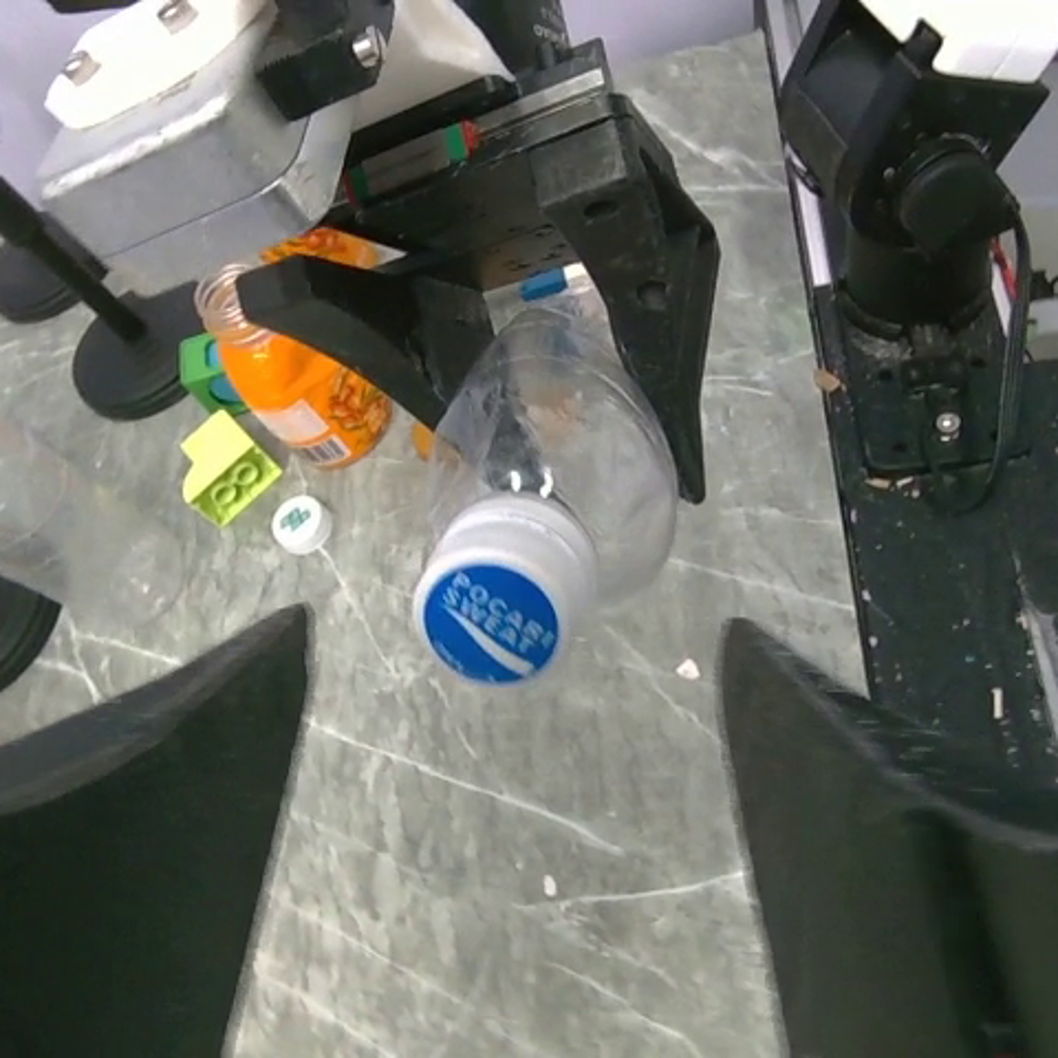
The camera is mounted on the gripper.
The yellow-green block @ [228, 474]: how wide? Measure in millimeters.
Answer: Around 48mm across.
The cap @ [505, 589]: how wide? Measure in millimeters.
Answer: Around 28mm across.
Who's farther from the camera here, the orange bottle @ [311, 402] or the cap @ [505, 589]?
Answer: The orange bottle.
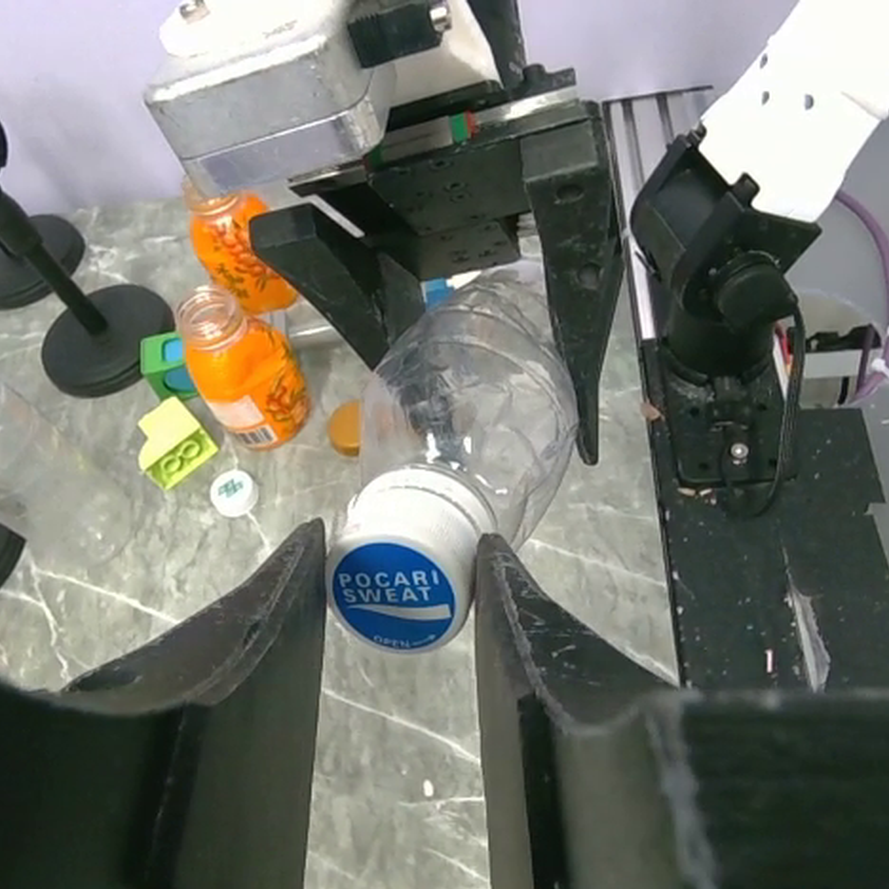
The small orange bottle @ [240, 359]: how wide? Measure in millimeters.
Answer: Around 65mm across.
Who's farther from the camera here, the cap @ [399, 561] or the yellow-green block @ [177, 447]?
Answer: The yellow-green block.
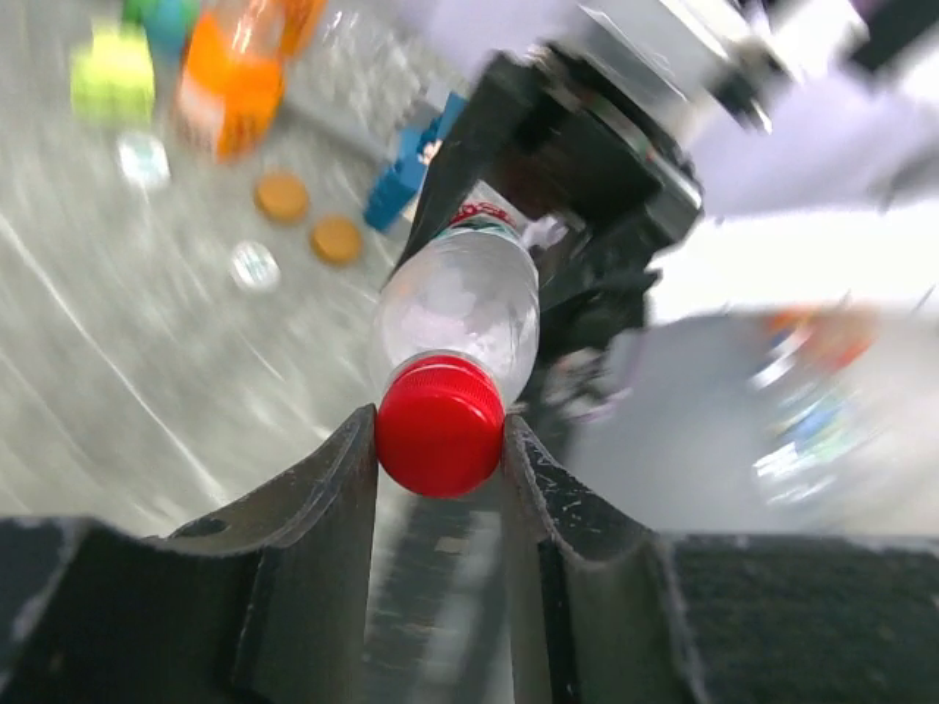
The red cap: how wide? Measure in millimeters.
Answer: Around 30mm across.
Who's farther from the camera here, the brown disc @ [282, 197] or the red cap?
Answer: The brown disc.
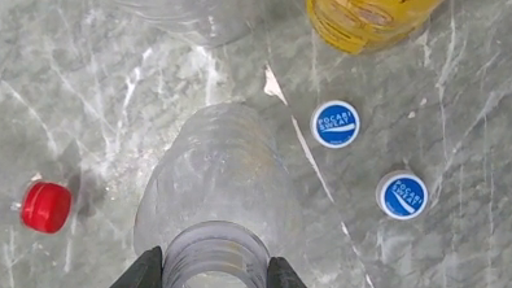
The blue cap @ [336, 121]: how wide? Measure in millimeters.
Answer: Around 29mm across.
